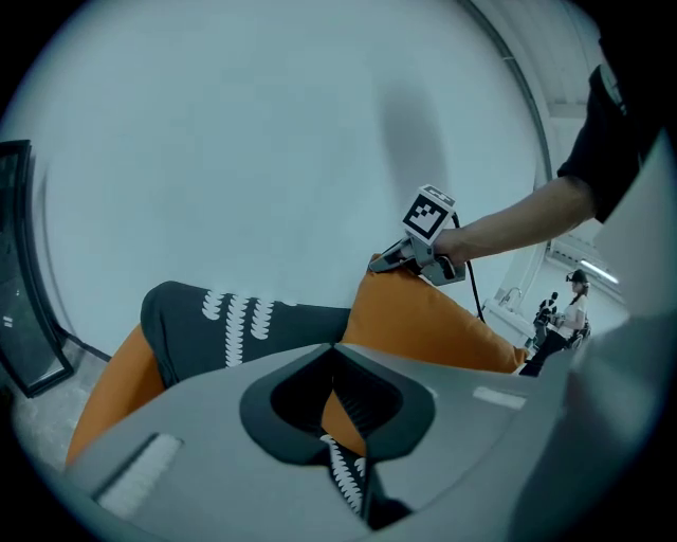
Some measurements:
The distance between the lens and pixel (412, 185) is forty-six centimetres.
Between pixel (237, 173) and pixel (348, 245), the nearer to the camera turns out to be pixel (237, 173).
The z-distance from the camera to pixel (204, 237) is thirty-three centimetres.
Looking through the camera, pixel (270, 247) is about forty centimetres away.
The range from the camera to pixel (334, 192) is forty centimetres.
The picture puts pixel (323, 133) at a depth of thirty-three centimetres.
